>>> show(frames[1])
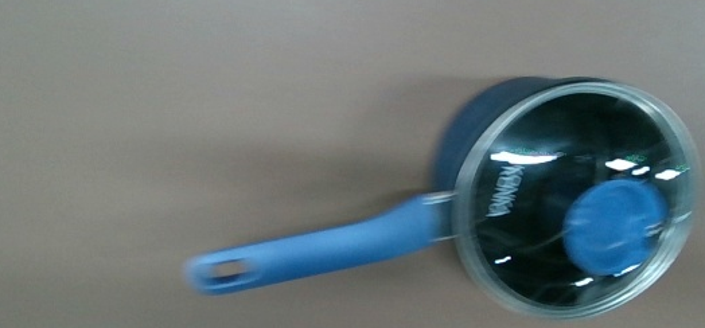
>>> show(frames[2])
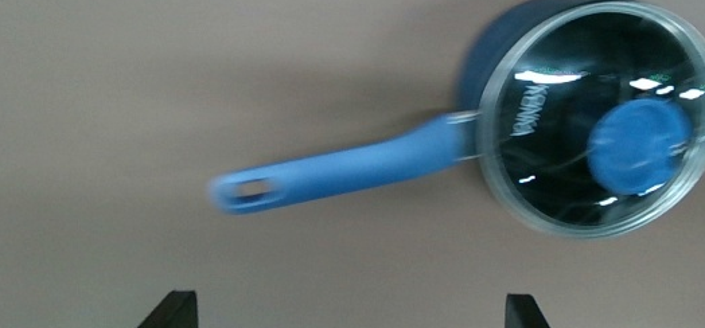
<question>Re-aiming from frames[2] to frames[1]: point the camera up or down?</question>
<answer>up</answer>
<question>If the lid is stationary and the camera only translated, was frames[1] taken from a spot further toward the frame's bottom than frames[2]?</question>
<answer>no</answer>
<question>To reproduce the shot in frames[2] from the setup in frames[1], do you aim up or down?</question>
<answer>down</answer>
